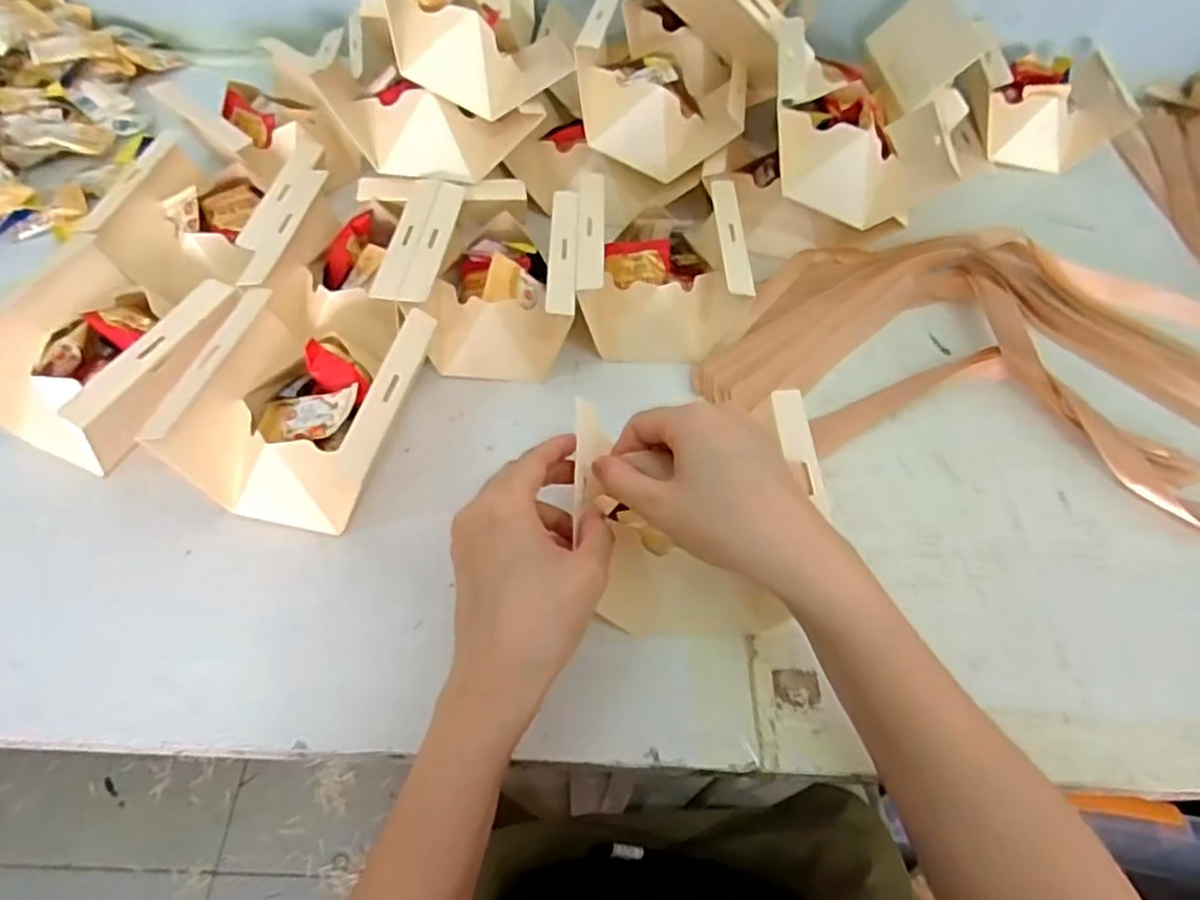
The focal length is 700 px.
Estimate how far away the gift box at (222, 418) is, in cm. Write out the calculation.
Edge pixels: (307, 274), (204, 493)
Real span ≈ 15.4 cm
Span in pixels = √((307 − 204)² + (493 − 274)²) = 242 px
Distance = focal length × real span ÷ span in pixels = 700 × 15.4 ÷ 242 = 44.5 cm
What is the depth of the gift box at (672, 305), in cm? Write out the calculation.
Edge pixels: (597, 352), (743, 229)
Real span ≈ 14.2 cm
Span in pixels = √((743 − 597)² + (352 − 229)²) = 191 px
Distance = focal length × real span ÷ span in pixels = 700 × 14.2 ÷ 191 = 52.0 cm
